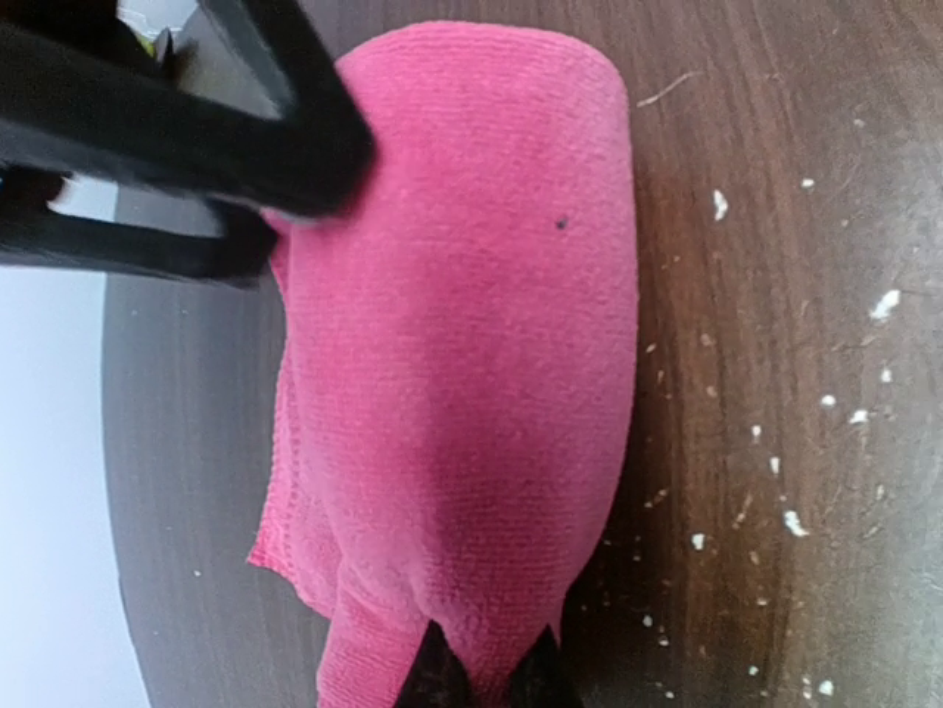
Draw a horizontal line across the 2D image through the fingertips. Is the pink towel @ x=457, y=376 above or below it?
Above.
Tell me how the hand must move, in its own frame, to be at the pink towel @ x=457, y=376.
Left: 0.5 cm, then up: 5.6 cm, then forward: 0.1 cm.
